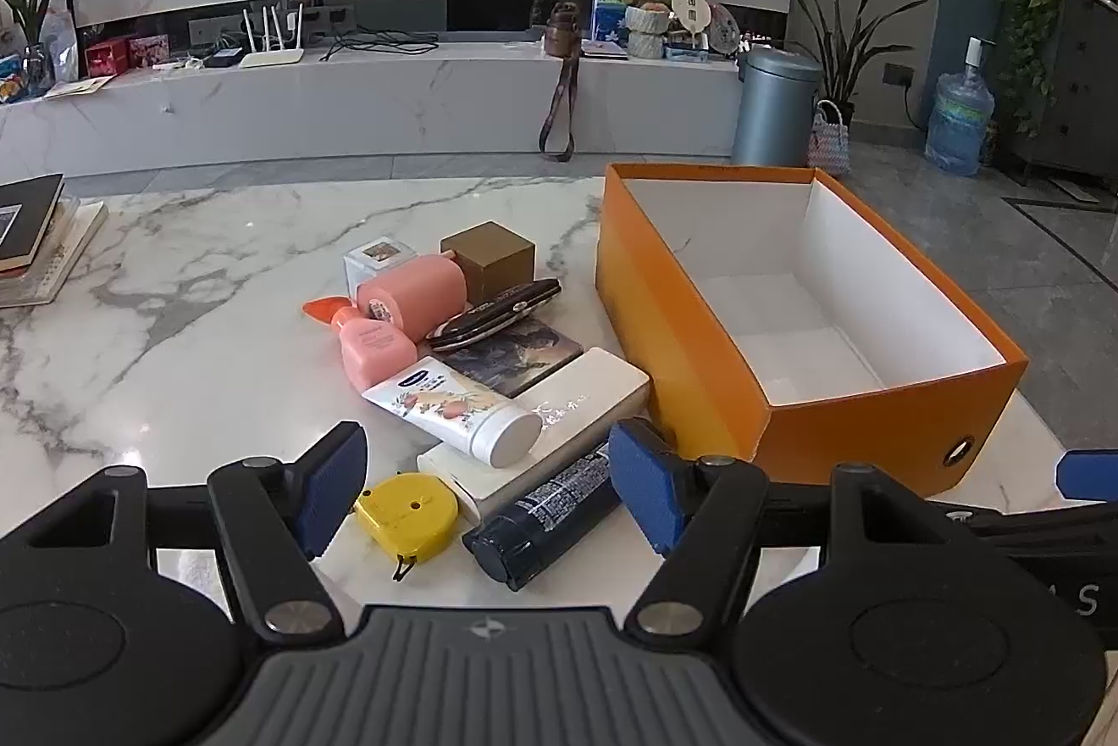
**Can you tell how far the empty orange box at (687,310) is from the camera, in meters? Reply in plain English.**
Close to 0.367 meters.

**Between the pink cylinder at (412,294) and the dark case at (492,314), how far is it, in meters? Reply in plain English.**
approx 0.063 meters

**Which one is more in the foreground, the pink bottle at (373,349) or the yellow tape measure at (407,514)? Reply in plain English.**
It looks like the yellow tape measure is nearer.

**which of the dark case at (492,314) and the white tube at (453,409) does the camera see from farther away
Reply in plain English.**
I think the dark case.

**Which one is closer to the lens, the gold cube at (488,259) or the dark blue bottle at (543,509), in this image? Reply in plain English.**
Closer: the dark blue bottle

